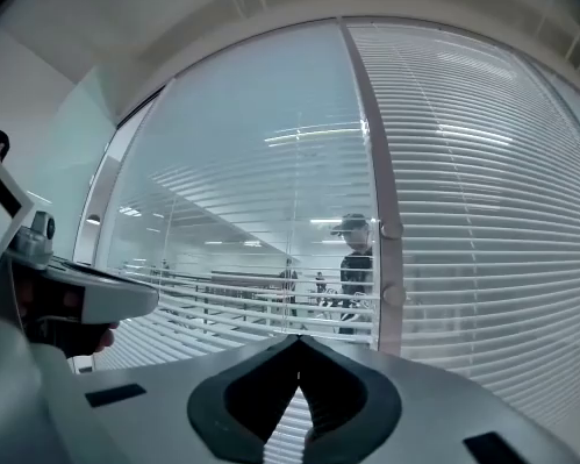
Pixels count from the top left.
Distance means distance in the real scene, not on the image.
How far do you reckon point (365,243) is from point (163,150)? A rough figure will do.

69 cm.

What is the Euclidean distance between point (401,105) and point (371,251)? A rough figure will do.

33 cm.

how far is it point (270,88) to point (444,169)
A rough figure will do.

48 cm.

